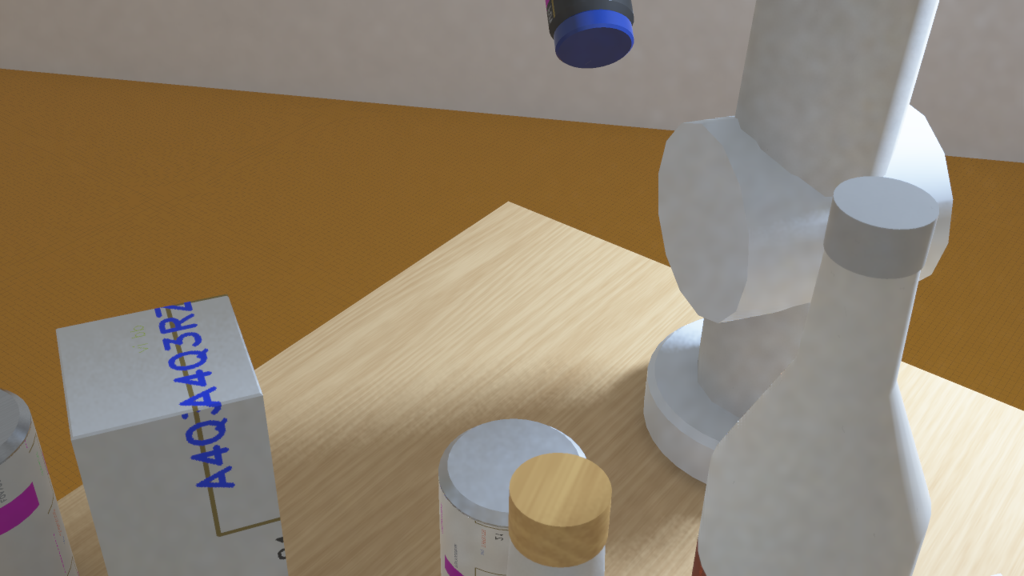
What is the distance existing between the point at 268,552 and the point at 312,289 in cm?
162.6

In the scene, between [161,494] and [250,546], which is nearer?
[161,494]

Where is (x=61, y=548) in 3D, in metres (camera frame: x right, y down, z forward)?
(-0.218, 0.126, 0.557)

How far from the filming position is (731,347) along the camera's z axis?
639mm

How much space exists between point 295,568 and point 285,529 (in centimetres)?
2.9

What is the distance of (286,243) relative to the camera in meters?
2.185

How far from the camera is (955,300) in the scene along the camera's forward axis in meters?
2.071

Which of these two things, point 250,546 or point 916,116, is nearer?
point 250,546

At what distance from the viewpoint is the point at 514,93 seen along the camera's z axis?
2602 mm

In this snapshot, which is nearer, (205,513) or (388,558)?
(205,513)

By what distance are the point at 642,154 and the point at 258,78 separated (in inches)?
36.10

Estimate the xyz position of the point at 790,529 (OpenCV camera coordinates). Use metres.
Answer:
(0.090, 0.078, 0.373)

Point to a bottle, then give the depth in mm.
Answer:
(833, 414), 362 mm

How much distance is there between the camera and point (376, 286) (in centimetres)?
207.4

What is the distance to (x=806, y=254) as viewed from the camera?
1.859 ft

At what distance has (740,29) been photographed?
2430mm

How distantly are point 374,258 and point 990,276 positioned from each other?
114.2 centimetres

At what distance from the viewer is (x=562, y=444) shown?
1.673ft
